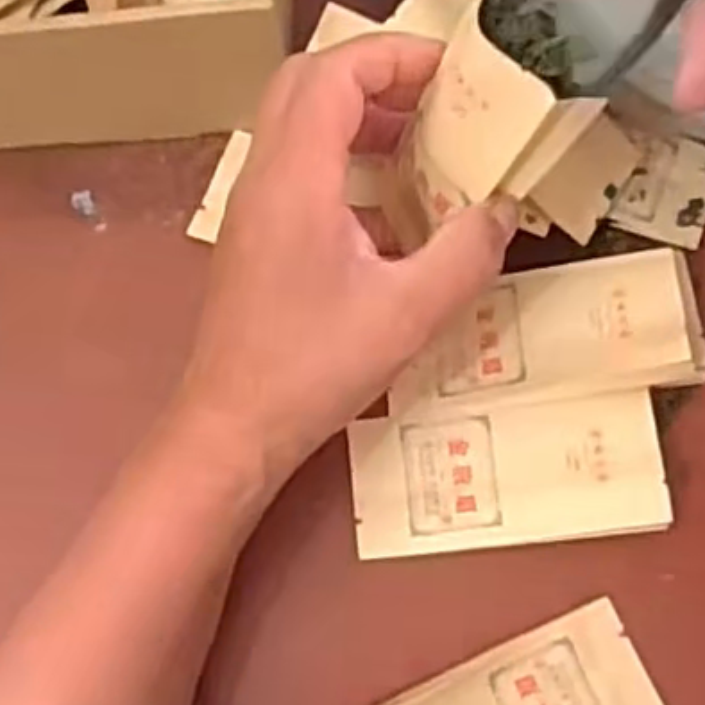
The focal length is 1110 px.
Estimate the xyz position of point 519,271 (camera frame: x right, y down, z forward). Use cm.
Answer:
(6.3, -3.1, 42.0)

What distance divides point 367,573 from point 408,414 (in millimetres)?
60

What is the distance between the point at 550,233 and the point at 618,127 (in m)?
0.059

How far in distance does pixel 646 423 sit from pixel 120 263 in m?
0.211

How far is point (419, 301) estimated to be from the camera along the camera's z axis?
0.340 metres

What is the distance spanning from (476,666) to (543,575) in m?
0.047

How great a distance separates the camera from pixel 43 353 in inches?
17.15

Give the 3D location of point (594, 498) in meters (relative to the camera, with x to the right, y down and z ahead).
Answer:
(0.085, 0.051, 0.392)

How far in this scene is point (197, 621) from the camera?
358mm

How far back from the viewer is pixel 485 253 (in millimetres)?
345

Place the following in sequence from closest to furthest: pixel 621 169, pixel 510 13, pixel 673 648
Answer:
pixel 510 13, pixel 673 648, pixel 621 169

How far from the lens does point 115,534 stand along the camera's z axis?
33.4 cm

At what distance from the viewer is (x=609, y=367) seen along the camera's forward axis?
0.397 meters

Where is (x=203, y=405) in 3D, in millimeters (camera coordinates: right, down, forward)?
(-45, 16, 334)

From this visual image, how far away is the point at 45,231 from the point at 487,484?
20.2 cm

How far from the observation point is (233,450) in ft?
1.096

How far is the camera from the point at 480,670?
0.383 metres

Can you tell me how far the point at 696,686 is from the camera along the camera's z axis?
1.282 ft

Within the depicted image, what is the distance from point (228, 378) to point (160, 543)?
53mm

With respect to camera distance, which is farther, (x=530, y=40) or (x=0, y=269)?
(x=0, y=269)

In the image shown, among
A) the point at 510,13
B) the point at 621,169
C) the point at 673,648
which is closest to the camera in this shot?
the point at 510,13

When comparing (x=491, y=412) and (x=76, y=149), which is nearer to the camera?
(x=491, y=412)

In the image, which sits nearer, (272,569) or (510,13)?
(510,13)
